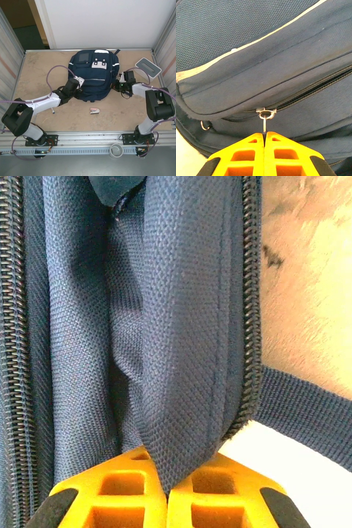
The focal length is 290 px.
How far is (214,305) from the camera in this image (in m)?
0.067

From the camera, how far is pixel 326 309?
94 millimetres

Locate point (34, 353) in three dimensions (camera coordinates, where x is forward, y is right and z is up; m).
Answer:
(0.099, -0.050, 0.000)

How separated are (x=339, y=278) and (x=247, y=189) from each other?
43 millimetres

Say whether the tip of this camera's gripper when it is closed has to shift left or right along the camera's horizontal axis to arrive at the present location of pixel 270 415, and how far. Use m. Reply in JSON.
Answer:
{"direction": "right", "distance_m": 0.036}

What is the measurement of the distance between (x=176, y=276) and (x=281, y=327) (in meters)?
0.056

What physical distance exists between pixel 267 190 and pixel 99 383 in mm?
89

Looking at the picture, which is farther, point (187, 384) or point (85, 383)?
point (85, 383)

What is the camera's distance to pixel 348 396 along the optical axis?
93mm

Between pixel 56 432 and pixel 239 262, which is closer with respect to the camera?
pixel 239 262

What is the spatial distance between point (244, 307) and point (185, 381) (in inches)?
1.06

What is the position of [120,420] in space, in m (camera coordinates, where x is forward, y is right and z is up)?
(0.107, -0.021, -0.026)

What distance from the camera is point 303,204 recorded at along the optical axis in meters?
0.095

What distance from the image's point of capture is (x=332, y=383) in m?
0.095

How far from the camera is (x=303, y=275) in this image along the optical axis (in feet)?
0.318

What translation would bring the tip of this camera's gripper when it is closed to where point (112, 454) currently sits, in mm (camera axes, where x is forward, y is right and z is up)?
(14, -23, -3)

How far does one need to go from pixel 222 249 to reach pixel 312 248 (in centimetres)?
4.6

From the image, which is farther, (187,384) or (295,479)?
(295,479)

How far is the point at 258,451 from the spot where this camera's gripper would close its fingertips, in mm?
38

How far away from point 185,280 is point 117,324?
0.041m

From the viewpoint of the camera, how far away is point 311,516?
0.337 ft

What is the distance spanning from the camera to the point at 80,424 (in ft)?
0.327

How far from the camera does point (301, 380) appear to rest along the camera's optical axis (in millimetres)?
99

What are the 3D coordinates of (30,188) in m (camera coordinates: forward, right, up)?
(0.088, -0.046, 0.051)
